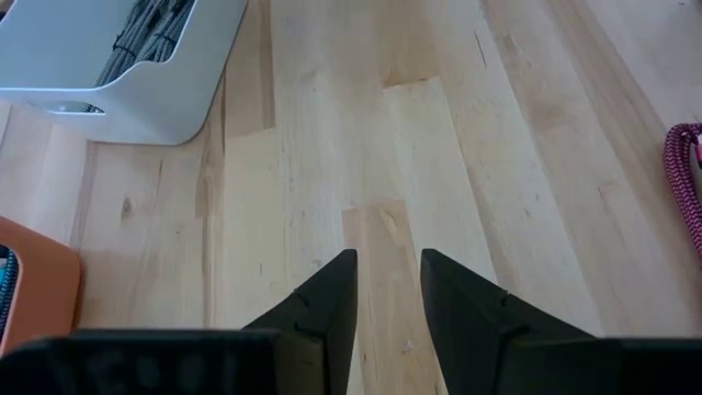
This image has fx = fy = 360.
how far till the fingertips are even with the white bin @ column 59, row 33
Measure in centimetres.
roughly 22.6 cm

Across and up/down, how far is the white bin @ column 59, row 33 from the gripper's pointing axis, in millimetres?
left 257 mm and up 86 mm

